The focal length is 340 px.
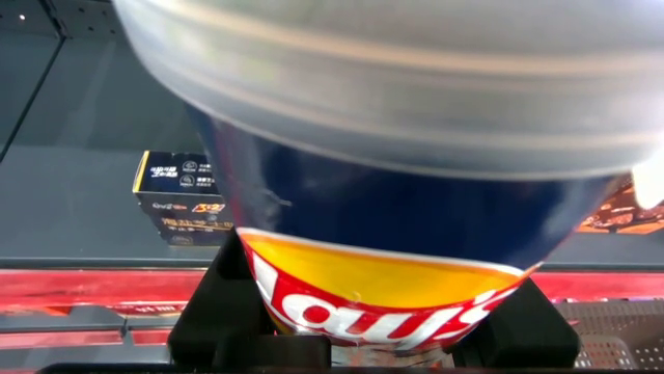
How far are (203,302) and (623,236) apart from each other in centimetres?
53.9

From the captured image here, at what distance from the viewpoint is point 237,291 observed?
0.081 metres

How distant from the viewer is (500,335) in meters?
0.072

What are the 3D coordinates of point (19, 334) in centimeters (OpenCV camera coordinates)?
(-55.3, 26.2, 59.9)

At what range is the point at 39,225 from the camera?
0.299m

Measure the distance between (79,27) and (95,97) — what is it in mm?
73

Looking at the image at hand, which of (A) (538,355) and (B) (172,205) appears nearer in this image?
(A) (538,355)

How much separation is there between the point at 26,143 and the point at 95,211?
10.8 centimetres

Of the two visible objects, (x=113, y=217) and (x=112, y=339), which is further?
(x=112, y=339)

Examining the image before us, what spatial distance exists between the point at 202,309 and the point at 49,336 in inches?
30.20

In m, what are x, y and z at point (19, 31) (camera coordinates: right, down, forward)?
(-0.331, -0.164, 0.358)

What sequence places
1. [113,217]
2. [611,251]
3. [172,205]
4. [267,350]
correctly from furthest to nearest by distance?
[611,251] > [113,217] > [172,205] > [267,350]

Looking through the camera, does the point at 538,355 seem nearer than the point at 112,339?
Yes

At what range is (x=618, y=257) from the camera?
1.356 ft

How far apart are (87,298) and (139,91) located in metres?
0.227

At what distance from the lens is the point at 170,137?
368 millimetres

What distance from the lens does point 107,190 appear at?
0.326 m

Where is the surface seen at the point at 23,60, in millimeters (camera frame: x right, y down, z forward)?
(-346, -141, 379)

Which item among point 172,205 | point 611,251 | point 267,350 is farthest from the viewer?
point 611,251

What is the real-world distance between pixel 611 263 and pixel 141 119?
22.41 inches

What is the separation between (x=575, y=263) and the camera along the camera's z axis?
0.395 meters

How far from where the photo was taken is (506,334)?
2.84 inches

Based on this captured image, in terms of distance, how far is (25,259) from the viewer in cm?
28.4
